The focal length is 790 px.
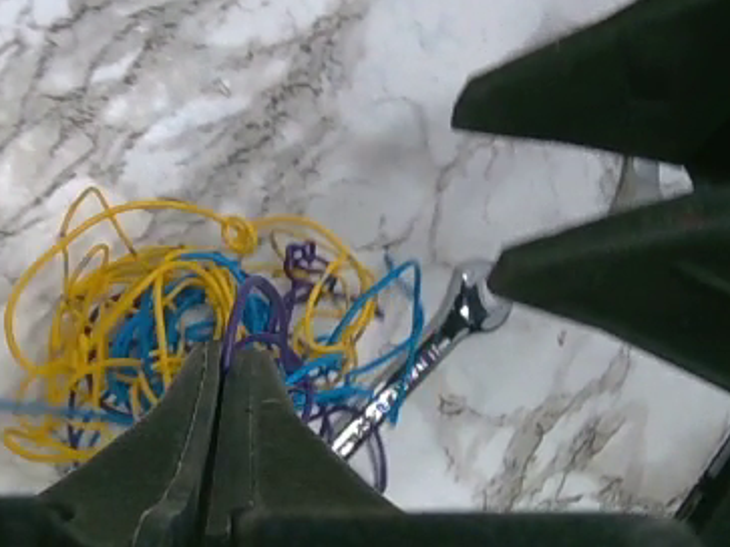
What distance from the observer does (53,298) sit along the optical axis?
23.4 cm

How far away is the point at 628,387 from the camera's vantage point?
0.38 metres

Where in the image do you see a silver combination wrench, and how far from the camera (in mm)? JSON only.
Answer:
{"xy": [415, 373], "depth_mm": 306}

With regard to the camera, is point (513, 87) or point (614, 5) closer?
point (513, 87)

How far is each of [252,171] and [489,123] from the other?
90mm

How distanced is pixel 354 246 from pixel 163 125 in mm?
85

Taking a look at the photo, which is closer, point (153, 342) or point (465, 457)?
point (153, 342)

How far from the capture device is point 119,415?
23.9 cm

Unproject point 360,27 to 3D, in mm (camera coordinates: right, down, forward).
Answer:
(-2, -98, 314)

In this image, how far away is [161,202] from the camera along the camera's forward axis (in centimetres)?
25.7

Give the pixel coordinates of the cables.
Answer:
(202, 310)

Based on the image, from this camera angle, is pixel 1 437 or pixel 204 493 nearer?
pixel 204 493

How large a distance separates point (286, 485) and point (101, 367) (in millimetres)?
166

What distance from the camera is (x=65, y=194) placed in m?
0.24

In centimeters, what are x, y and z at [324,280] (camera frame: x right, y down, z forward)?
(-1.5, 0.3, 28.8)

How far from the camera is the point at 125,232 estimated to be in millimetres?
249

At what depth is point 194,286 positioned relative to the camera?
0.826ft

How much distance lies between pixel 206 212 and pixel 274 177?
31 mm

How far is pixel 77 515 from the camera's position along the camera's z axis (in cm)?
6.9
